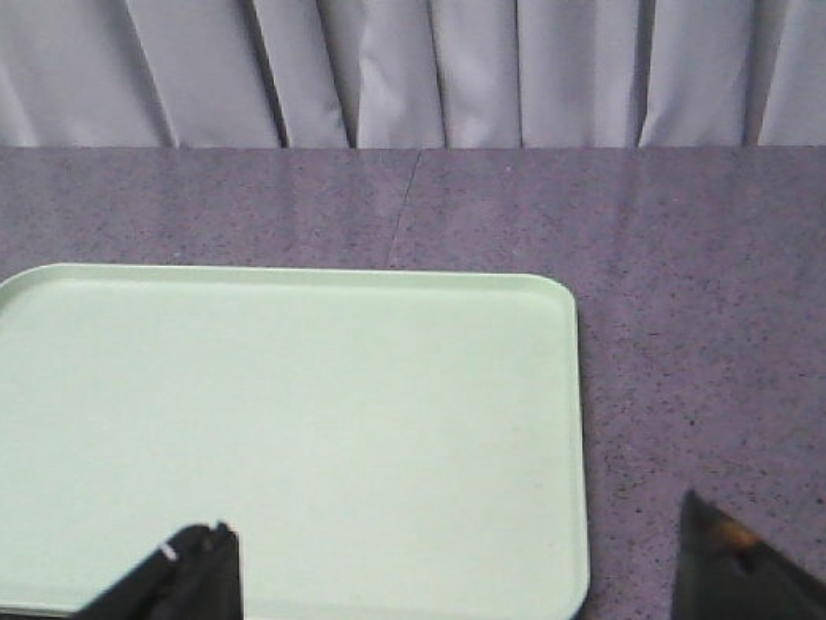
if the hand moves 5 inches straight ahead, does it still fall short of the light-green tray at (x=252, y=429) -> yes
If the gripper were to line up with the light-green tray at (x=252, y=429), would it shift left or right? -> left
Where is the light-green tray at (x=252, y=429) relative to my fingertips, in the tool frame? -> left 3.9 inches, down 4.1 inches, forward 10.5 inches
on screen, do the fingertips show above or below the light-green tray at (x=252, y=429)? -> below
